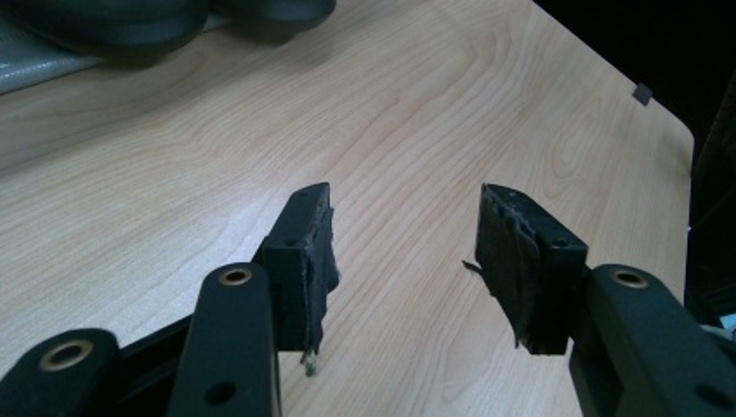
Input: Find the depth of pixel x=169, y=66.
A) 13.8 centimetres
B) 21.0 centimetres
Output: B)
Input: What's the length of the vector from pixel x=242, y=91 to pixel x=58, y=136?
A) 9.2 centimetres
B) 16.2 centimetres
Output: A)
Input: Which is farther away in this picture, pixel x=242, y=91 or pixel x=146, y=306?
A) pixel x=242, y=91
B) pixel x=146, y=306
Output: A)
Input: Which one is more distant from the lens: pixel x=68, y=204 or pixel x=96, y=334?
A) pixel x=68, y=204
B) pixel x=96, y=334
Output: A)
Input: What's the difference between how far pixel x=420, y=19 is and how far pixel x=58, y=136 is from the camera?
A) 29.6 centimetres
B) 17.7 centimetres
Output: B)
